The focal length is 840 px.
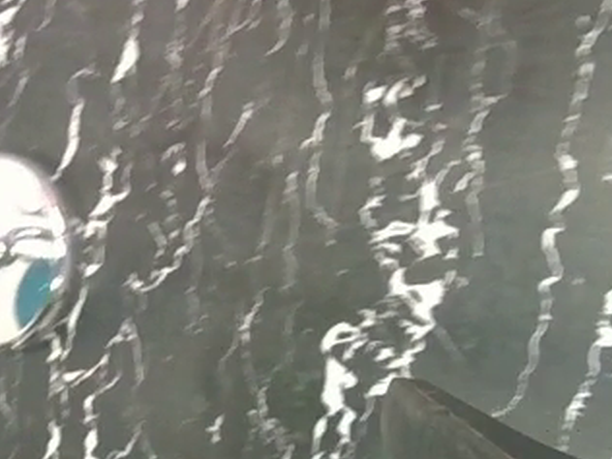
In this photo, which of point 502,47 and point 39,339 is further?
point 39,339

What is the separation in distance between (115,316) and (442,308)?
217 millimetres

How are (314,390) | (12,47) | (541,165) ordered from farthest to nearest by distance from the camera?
1. (12,47)
2. (314,390)
3. (541,165)

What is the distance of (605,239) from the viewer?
0.42m

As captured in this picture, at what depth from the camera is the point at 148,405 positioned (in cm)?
53.0

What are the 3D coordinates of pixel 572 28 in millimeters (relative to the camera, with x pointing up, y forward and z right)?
(95, 435, 124)

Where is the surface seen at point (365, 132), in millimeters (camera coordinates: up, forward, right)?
(52, 476, 30)

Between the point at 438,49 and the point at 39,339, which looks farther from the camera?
the point at 39,339

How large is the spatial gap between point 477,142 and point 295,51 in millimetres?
119

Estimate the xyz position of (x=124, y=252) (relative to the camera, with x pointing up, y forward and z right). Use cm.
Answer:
(-1.5, 54.3, -12.0)

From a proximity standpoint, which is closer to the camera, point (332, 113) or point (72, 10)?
point (332, 113)

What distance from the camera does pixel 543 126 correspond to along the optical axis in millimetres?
437

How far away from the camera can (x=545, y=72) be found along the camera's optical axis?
0.44m

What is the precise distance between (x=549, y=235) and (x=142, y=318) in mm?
250

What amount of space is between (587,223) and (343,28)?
0.550ft

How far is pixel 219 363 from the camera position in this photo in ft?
1.67

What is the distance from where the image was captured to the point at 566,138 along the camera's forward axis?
1.418ft

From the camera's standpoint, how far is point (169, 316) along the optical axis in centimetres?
52.5

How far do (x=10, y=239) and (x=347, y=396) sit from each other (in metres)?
0.26

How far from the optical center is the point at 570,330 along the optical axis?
16.76 inches

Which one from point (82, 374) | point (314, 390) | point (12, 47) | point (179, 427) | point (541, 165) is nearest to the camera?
point (541, 165)

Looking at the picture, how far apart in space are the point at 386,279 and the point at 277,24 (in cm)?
16.3

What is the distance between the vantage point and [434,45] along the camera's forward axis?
46.3 centimetres
